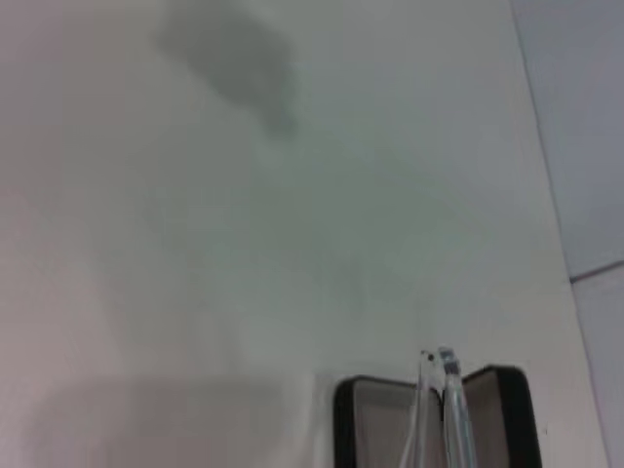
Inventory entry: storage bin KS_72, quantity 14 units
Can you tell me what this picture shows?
A blurry view of a pale, smooth surface with soft shadows, and a grey object with thick black edges at the bottom behind two clear, shiny pieces.
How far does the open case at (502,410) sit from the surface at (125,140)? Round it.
8 inches.
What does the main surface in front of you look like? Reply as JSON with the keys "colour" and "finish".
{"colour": "pale grey-white", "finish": "smooth"}
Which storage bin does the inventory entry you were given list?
The entry lists storage bin KS_72.
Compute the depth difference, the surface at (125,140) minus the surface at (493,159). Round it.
-8 inches.
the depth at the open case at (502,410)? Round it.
10 inches.
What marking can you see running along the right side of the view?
A thin dark line runs down the right side, with a shorter line branching off it.
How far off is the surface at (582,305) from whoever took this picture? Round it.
19 inches.
